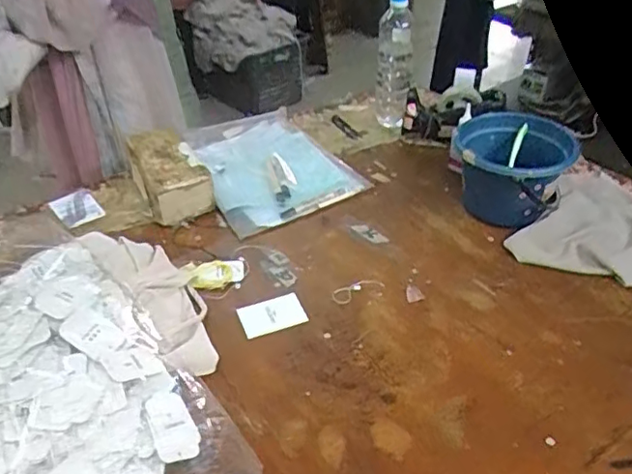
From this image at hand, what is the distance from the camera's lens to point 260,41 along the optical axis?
263.8cm

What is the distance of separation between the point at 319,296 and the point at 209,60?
5.746ft

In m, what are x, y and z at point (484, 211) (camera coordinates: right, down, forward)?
(0.279, -0.042, 0.971)

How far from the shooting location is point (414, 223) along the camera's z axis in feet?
3.207

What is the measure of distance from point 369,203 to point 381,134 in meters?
0.235

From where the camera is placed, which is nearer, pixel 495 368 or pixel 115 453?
pixel 115 453

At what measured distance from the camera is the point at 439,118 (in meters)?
1.116

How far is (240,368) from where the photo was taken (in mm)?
781

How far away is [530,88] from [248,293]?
70.91 inches

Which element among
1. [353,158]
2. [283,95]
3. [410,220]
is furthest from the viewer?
[283,95]

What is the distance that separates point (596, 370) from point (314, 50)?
221.4 cm

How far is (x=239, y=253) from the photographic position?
96.1cm

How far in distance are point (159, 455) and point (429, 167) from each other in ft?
2.425

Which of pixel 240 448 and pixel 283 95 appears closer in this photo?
pixel 240 448

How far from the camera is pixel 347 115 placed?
130.6 cm

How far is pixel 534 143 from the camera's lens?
3.213 feet

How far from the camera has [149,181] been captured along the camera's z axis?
3.333ft

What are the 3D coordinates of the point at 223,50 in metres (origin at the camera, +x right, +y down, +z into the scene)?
(-0.369, -0.745, 2.349)

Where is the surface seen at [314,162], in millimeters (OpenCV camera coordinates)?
(-3, -143, 1119)

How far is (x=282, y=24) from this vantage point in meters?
2.597

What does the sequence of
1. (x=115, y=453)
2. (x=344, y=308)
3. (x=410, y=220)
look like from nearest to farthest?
(x=115, y=453) → (x=344, y=308) → (x=410, y=220)

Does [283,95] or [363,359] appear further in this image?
[283,95]

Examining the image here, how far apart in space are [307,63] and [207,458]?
7.729 ft
